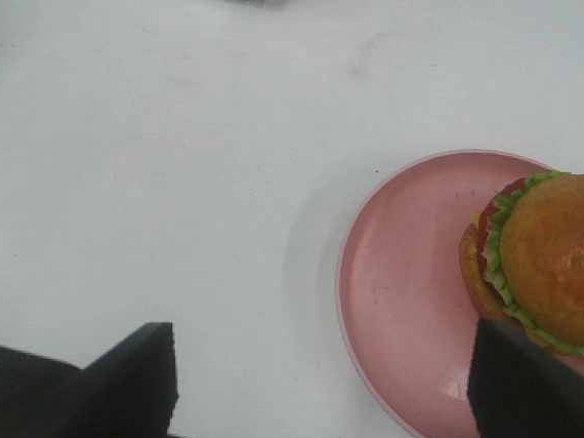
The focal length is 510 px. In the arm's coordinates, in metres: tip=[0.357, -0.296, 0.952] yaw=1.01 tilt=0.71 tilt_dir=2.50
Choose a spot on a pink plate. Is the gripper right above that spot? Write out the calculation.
Pink plate: pixel (405, 318)
Where the gripper would land: (290, 392)
Gap right in the picture ~ 0.075 m
Gap up in the picture ~ 0.046 m
Picture right, in the arm's axes = (cos(yaw), sin(yaw)) = (cos(1.01), sin(1.01)) = (0.532, 0.847)
Picture up, in the arm's axes = (-sin(yaw), cos(yaw)) = (-0.847, 0.532)
Move = gap right * picture right + gap up * picture up = 0.075 * (0.532, 0.847) + 0.046 * (-0.847, 0.532) = (0.001, 0.088) m
Goal = tip + move = (0.357, -0.296) + (0.001, 0.088) = (0.358, -0.208) m
Length of the move = sqrt(0.001**2 + 0.088**2) = 0.088 m
Lined up (within 0.02 m)? 0.088 >= 0.02, so no
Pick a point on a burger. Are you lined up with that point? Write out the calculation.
Burger: pixel (564, 268)
Where the gripper would land: (290, 392)
Gap right in the picture ~ 0.133 m
Gap up in the picture ~ 0.057 m
Picture right, in the arm's axes = (cos(yaw), sin(yaw)) = (cos(1.01), sin(1.01)) = (0.532, 0.847)
Picture up, in the arm's axes = (-sin(yaw), cos(yaw)) = (-0.847, 0.532)
Move = gap right * picture right + gap up * picture up = 0.133 * (0.532, 0.847) + 0.057 * (-0.847, 0.532) = (0.022, 0.143) m
Goal = tip + move = (0.357, -0.296) + (0.022, 0.143) = (0.379, -0.153) m
Length of the move = sqrt(0.022**2 + 0.143**2) = 0.145 m
Lined up (within 0.02 m)? 0.145 >= 0.02, so no
